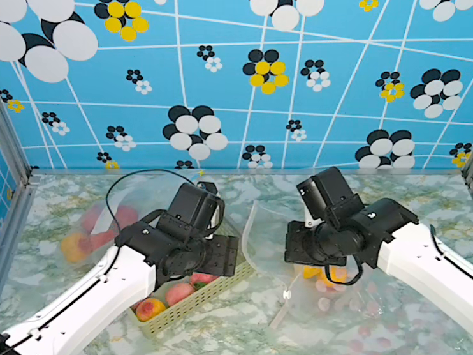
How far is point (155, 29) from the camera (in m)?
0.972
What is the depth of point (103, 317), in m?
0.520
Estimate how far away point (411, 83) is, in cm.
107.0
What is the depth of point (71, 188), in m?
1.195
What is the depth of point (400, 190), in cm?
119.1
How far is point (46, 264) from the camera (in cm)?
105.0
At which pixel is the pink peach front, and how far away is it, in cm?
(176, 292), 94.1 cm
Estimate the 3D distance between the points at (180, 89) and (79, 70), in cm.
22.9
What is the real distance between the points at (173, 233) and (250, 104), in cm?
57.6
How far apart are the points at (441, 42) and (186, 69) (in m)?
0.545
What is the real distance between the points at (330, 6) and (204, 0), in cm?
25.1
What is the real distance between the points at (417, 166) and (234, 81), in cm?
55.6
